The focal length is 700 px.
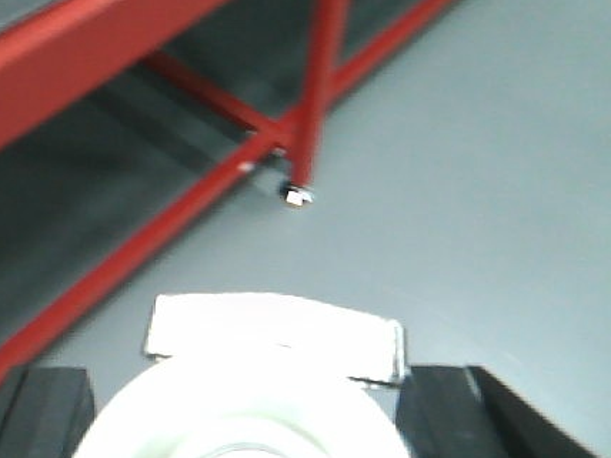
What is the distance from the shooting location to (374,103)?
68.82 inches

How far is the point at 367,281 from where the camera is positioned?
1.43 meters

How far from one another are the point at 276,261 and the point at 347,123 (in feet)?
1.43

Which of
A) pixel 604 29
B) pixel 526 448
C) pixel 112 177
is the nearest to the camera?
pixel 526 448

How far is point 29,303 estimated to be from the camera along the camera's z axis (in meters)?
1.30

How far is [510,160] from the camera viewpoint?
1657mm

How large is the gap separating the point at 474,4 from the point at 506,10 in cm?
8.7

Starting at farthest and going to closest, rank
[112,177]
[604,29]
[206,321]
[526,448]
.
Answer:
[604,29]
[112,177]
[206,321]
[526,448]

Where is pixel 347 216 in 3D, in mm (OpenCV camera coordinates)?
(89, -27, 1516)

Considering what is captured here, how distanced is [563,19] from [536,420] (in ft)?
7.14

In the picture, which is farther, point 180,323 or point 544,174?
point 544,174

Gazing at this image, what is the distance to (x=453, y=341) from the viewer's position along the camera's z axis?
1394mm

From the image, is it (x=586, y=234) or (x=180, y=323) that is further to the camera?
(x=586, y=234)

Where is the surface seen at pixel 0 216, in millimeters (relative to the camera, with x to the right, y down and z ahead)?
(-631, -27, 1421)

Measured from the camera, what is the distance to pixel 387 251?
1.47 metres

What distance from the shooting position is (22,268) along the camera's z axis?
52.83 inches

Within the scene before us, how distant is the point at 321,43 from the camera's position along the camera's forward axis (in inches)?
49.95

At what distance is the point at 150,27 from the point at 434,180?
0.96 m

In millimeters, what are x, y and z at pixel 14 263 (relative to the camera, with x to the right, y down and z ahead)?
(-570, 68, 1350)

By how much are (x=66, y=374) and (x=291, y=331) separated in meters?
0.04

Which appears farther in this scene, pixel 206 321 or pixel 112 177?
pixel 112 177

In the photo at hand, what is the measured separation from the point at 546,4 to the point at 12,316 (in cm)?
167.9

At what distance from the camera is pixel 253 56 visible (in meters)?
1.83
